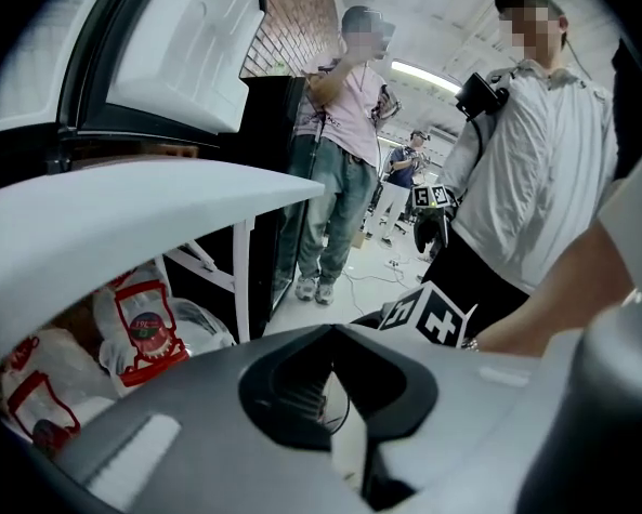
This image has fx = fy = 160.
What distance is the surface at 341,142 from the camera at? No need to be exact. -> 616 mm.
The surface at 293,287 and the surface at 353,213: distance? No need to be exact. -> 621 mm.
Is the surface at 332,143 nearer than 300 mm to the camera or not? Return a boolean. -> False
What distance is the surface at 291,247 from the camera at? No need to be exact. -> 930 mm.
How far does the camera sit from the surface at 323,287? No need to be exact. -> 1052 mm.
